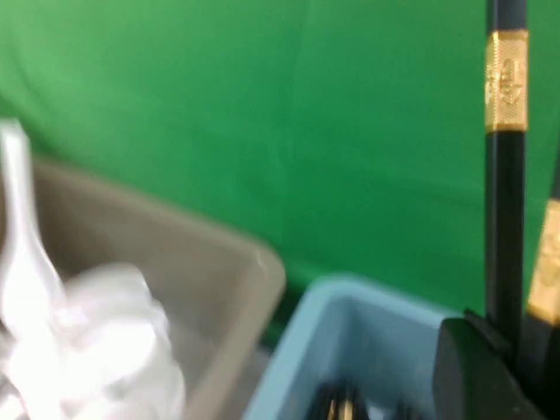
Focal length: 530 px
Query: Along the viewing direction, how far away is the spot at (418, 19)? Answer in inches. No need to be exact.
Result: Maybe 10 inches.
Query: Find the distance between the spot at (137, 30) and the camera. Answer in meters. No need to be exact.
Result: Roughly 0.34 meters from the viewpoint.
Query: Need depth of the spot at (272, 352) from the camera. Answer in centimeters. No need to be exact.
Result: 42 centimeters, roughly.
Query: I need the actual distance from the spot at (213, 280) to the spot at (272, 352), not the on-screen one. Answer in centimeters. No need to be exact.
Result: Approximately 8 centimeters.
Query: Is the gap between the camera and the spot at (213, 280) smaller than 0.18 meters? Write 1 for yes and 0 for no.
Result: 0
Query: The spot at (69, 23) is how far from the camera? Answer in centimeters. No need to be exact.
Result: Looks like 35 centimeters.
